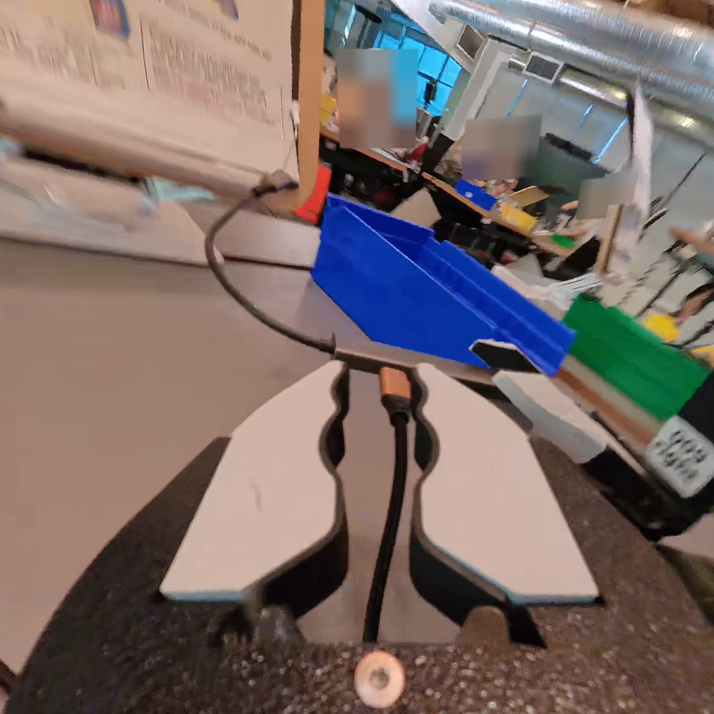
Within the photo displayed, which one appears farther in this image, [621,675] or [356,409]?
[356,409]

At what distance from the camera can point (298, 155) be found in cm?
44.4

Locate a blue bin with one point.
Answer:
[411,284]

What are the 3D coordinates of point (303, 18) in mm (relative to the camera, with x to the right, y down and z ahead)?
(-47, -314, 429)

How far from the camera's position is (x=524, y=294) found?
109.9cm

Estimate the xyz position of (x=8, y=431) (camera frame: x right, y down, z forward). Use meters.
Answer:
(-0.169, 0.039, 0.207)

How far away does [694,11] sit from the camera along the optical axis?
4.821 metres

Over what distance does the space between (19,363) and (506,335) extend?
1.646 ft

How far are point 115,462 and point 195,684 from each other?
200 mm

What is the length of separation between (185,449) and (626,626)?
0.234 m

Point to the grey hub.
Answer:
(359, 360)

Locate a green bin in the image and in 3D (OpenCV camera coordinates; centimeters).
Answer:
(631, 358), at (49.5, 0.8, 69.7)

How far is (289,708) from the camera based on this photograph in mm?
43

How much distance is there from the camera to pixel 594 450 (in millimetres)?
163

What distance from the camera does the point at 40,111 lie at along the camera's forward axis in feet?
0.910

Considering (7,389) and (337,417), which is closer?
(337,417)

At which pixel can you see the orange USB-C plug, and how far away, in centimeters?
(393, 381), 13.9 centimeters

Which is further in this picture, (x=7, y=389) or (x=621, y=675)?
(x=7, y=389)

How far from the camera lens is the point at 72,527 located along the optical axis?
0.180 meters

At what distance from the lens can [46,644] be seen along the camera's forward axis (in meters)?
0.055

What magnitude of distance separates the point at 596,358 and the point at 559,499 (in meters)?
0.790
